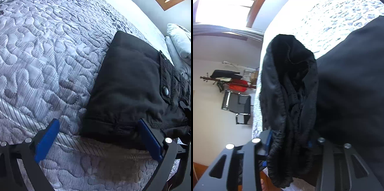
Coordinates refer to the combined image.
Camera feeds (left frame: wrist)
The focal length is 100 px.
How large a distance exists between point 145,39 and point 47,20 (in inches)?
22.42

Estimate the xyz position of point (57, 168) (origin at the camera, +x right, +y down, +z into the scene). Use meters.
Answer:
(-0.050, 0.094, 0.099)

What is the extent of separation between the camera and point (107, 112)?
0.123 m

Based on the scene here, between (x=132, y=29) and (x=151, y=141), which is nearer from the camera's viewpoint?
(x=151, y=141)

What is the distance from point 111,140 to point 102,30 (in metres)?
0.251

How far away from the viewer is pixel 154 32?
73.8 centimetres

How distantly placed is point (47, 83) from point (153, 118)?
162 mm

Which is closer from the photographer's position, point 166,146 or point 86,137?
point 166,146

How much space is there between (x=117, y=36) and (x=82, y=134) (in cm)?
20.7

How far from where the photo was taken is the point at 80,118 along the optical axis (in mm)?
137

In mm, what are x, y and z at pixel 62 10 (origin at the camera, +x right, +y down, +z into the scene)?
(-80, -201, 166)

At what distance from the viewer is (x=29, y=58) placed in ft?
0.359

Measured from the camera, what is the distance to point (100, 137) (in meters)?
0.124

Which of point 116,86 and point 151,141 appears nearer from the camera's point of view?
point 151,141

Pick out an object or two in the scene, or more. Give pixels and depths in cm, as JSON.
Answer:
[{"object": "quilted bed", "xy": [32, 58], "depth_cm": 11.2}]

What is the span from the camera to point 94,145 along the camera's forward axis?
0.141m

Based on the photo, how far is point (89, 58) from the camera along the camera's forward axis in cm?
17.1

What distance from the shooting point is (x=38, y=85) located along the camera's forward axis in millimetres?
112
